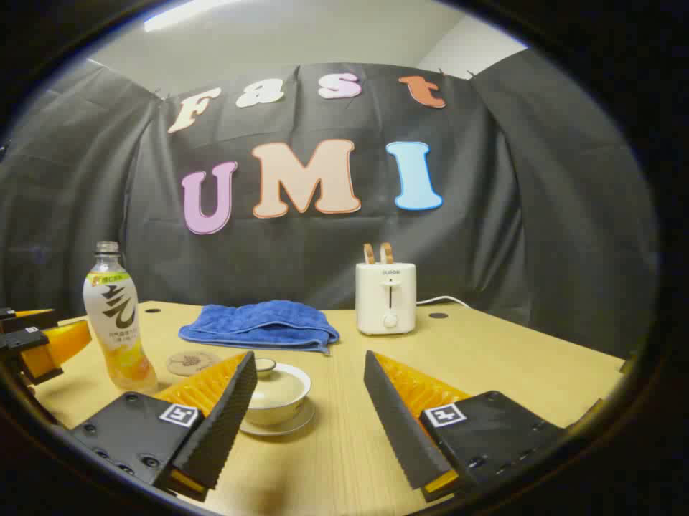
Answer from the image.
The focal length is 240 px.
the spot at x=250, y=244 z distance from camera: 77.1 centimetres.
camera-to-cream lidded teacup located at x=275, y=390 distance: 15.1 centimetres.
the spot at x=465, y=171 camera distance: 69.4 centimetres.
